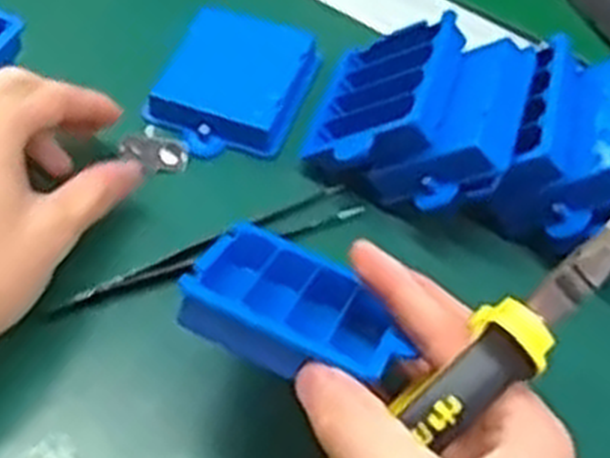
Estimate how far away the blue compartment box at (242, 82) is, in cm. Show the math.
Edges: (263, 18), (197, 158)
Actual size across the view ≈ 6.9 cm
Size in the image = √((263 - 197)² + (158 - 18)²) = 155 px
Focal length ≈ 1100 px
Depth = focal length · actual size / size in the image = 1100 · 6.9 / 155 = 49.0 cm
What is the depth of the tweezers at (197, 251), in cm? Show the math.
Edges: (47, 311), (361, 202)
Actual size across the view ≈ 13.3 cm
Size in the image = √((361 - 47)² + (311 - 202)²) = 332 px
Depth = focal length · actual size / size in the image = 1100 · 13.3 / 332 = 44.1 cm
